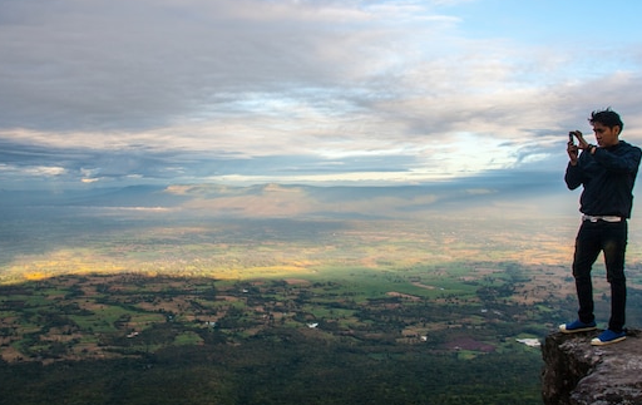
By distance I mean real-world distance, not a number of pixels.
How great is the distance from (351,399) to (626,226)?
5935cm

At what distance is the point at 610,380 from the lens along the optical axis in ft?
25.7

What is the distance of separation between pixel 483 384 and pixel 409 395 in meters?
10.4

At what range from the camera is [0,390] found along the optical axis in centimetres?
7223

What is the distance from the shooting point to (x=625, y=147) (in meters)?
8.63

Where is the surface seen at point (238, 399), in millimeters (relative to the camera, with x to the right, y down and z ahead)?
(-11113, 26735, 67307)

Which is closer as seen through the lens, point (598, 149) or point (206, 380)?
point (598, 149)

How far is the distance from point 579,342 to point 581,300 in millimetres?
867

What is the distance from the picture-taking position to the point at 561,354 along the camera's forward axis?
10.0 metres

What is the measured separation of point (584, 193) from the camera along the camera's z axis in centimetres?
916

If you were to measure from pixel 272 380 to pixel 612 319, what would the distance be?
242 feet

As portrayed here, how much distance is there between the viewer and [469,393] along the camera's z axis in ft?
193

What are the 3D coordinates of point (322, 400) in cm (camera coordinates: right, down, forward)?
(29, 2542, 6325)

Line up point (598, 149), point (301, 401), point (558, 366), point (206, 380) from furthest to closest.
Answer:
1. point (206, 380)
2. point (301, 401)
3. point (558, 366)
4. point (598, 149)

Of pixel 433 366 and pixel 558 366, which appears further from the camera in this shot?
pixel 433 366

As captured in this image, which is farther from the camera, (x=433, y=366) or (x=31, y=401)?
(x=433, y=366)

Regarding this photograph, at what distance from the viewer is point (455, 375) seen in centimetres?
7274

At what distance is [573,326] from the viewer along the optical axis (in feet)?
34.0

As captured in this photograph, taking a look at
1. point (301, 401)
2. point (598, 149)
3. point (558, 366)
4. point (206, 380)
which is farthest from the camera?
point (206, 380)

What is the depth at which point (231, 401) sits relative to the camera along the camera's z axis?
65.9m

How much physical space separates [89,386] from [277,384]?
27.5 metres

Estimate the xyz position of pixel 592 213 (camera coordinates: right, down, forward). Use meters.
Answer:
(5.12, 0.21, 9.01)

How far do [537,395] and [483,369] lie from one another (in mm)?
23440
